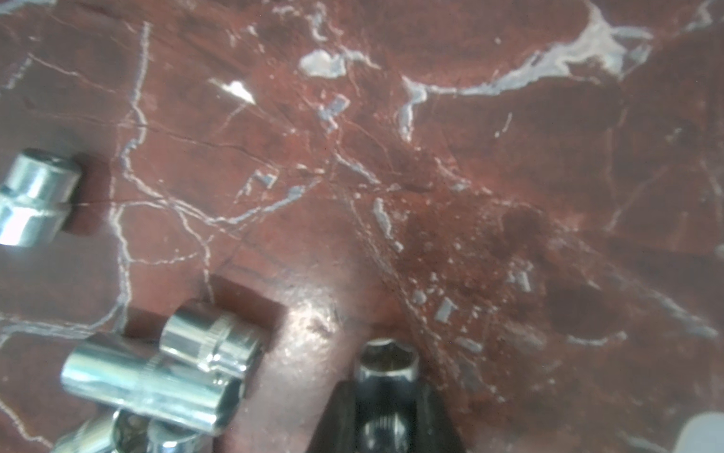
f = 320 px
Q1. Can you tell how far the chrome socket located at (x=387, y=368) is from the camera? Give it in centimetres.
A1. ~8.5 cm.

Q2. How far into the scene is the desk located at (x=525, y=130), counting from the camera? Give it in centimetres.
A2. ~8.4 cm.

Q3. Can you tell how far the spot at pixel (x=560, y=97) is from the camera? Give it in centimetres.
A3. ~8.2 cm.

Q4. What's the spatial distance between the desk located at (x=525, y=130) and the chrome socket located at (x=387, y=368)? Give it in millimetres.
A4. ~70 mm.

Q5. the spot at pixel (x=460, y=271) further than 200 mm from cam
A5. No.

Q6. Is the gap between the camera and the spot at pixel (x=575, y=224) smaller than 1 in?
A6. No.

